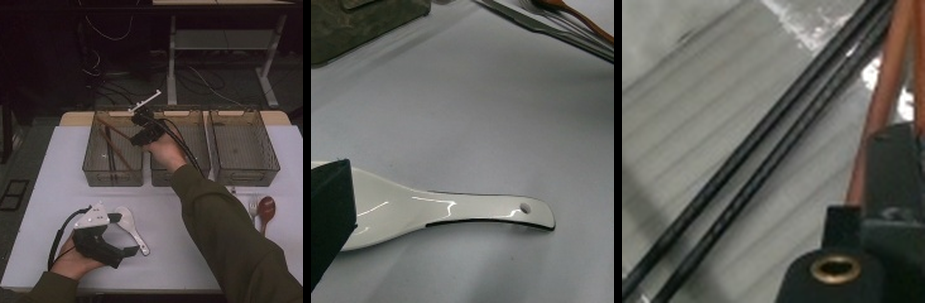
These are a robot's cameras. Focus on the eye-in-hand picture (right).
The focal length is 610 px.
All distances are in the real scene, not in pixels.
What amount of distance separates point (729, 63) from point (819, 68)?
1.35 inches

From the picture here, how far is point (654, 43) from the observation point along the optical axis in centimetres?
22.8

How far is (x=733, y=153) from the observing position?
0.22 m

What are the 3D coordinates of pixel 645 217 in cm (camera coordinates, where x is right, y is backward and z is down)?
(-4.2, -21.6, 2.2)

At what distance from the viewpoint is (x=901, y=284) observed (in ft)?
0.25

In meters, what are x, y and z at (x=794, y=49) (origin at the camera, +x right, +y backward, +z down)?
(0.008, -0.225, -0.038)

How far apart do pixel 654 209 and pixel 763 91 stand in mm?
55

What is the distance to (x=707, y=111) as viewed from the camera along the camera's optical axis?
224 mm

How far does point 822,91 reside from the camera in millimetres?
215

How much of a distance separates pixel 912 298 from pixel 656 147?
16.1 cm

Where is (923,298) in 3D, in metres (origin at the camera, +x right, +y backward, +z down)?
(0.019, -0.075, 0.018)

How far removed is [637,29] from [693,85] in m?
0.03

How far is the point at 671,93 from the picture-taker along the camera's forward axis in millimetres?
230

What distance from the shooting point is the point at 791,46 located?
0.23 m

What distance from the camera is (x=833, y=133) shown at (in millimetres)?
210

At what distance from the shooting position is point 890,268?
0.07 meters

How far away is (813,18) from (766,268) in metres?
0.09
